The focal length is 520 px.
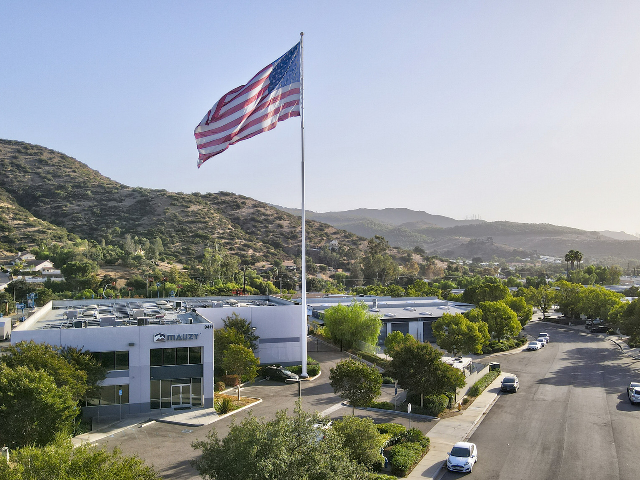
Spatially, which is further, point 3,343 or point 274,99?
point 3,343

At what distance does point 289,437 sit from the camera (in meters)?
14.0

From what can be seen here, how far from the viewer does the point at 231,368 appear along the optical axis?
3446 centimetres

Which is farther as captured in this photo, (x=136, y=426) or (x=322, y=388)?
(x=322, y=388)

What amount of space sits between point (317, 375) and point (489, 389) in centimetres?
1314

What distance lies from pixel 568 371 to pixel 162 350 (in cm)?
3606

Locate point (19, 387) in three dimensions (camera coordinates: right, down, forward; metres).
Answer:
(-12.67, 6.23, 21.47)

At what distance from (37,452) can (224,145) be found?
62.6ft

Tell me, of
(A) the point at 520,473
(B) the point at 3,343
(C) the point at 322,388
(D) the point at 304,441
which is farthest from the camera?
(B) the point at 3,343

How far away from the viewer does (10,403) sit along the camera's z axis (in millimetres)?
21327

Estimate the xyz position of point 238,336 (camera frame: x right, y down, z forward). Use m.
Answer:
(-6.13, 7.20, 38.42)

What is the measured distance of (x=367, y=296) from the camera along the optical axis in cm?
7757

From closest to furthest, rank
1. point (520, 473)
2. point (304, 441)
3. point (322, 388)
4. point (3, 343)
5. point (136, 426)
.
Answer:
point (304, 441) → point (520, 473) → point (136, 426) → point (322, 388) → point (3, 343)

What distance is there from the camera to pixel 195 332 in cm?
3194

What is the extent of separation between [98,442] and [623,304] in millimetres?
67419

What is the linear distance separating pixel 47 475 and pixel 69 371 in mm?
15755

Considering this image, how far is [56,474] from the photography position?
40.2ft

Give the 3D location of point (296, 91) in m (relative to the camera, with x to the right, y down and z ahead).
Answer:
(-1.41, -8.96, 31.22)

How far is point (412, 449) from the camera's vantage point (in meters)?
24.4

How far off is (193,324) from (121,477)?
19331 mm

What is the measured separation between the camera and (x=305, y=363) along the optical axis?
36360 millimetres

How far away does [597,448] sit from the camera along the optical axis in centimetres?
2605

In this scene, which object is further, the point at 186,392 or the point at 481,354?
the point at 481,354
